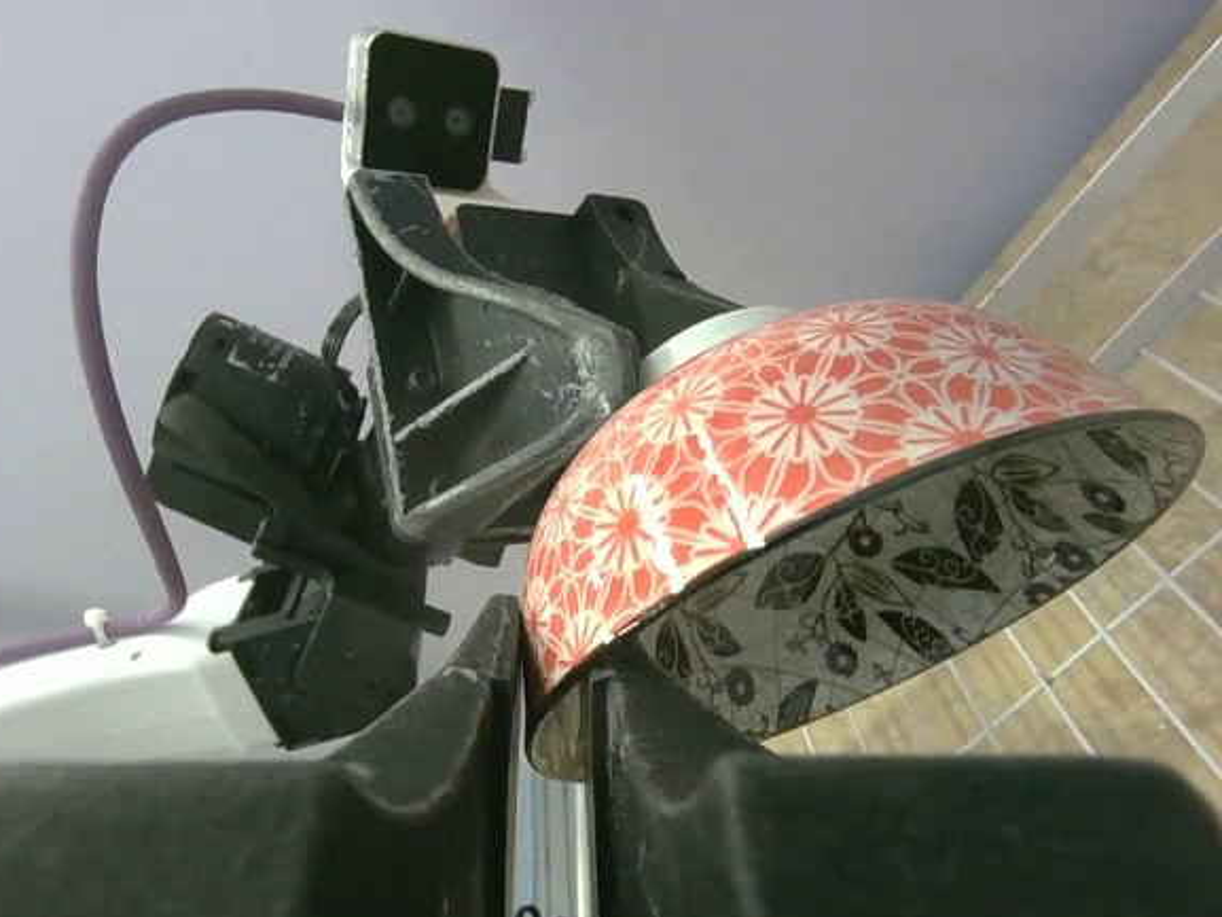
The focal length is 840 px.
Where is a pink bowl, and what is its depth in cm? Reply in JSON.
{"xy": [863, 486], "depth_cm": 9.2}
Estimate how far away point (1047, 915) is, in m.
0.031
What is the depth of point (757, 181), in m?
0.508
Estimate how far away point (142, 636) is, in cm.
33.2
